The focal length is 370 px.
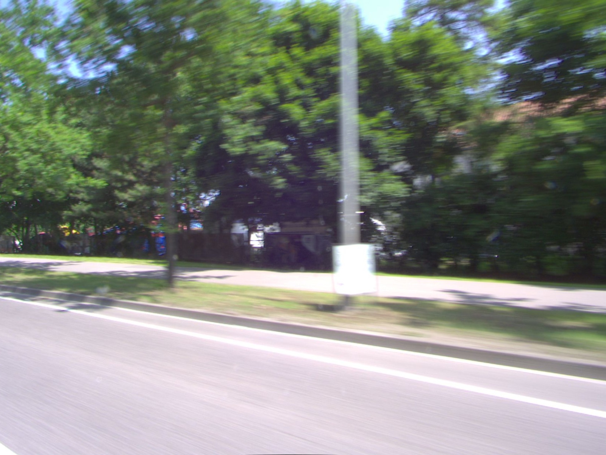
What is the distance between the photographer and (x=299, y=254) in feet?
70.4

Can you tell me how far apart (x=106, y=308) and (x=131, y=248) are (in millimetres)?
23522

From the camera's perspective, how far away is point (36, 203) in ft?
99.3

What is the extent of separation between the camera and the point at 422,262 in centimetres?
1760

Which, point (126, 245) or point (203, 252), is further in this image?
point (126, 245)

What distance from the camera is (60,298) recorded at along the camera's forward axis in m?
8.72

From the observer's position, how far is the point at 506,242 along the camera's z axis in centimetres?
1316

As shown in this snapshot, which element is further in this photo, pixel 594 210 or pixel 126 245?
pixel 126 245

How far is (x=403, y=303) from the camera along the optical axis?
296 inches

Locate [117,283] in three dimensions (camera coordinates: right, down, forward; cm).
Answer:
(-517, 149, 1016)

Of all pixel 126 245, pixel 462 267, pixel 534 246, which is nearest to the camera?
pixel 534 246

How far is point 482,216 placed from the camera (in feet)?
46.0

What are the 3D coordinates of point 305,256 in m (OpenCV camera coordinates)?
(0.12, 1.57, 21.22)

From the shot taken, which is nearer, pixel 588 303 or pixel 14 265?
pixel 588 303

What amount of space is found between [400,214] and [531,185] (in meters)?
4.73

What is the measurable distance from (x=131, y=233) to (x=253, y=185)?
19179mm

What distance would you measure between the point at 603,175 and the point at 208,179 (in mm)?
14469

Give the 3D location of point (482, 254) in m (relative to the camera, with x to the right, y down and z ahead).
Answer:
(6.46, 0.92, 13.62)

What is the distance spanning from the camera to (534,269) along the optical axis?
1541 cm

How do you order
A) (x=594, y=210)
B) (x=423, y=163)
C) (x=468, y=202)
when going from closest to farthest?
1. (x=594, y=210)
2. (x=468, y=202)
3. (x=423, y=163)

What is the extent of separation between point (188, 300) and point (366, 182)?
7.10m

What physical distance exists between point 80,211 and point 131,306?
21358mm

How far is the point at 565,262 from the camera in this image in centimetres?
1482
